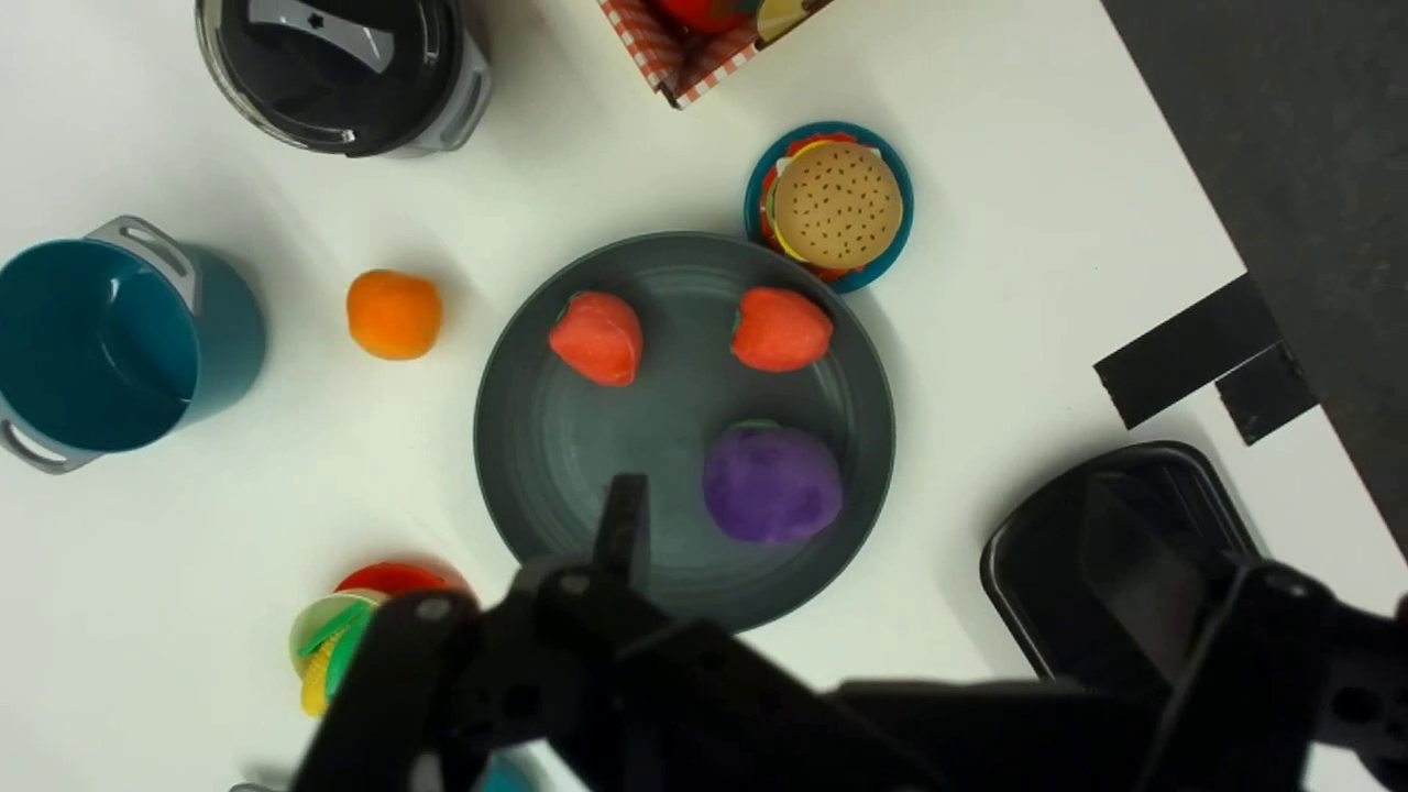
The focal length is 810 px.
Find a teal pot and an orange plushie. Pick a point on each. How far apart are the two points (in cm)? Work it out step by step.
Teal pot: at (99, 341), depth ≈ 47.9 cm
Orange plushie: at (394, 315), depth ≈ 45.2 cm
Difference in the image plane ≈ 18.5 cm
Depth difference = 47.9 - 45.2 = 2.7 cm
Distance = √(difference in the image plane² + depth difference²) = √(18.5² + 2.7²) = 18.7 cm
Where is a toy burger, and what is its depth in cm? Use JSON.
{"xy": [836, 206], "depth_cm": 42.6}
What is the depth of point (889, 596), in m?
0.546
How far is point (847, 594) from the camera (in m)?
0.545
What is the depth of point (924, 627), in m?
0.551
